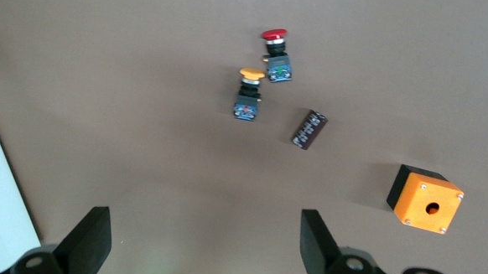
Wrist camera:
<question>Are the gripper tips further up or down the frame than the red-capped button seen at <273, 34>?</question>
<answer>Down.</answer>
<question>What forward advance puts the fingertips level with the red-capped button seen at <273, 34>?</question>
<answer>About 338 mm.</answer>
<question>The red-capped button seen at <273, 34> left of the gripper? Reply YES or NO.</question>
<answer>NO.</answer>
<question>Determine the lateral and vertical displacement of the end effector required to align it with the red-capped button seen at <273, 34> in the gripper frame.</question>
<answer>Right by 79 mm / up by 118 mm.</answer>
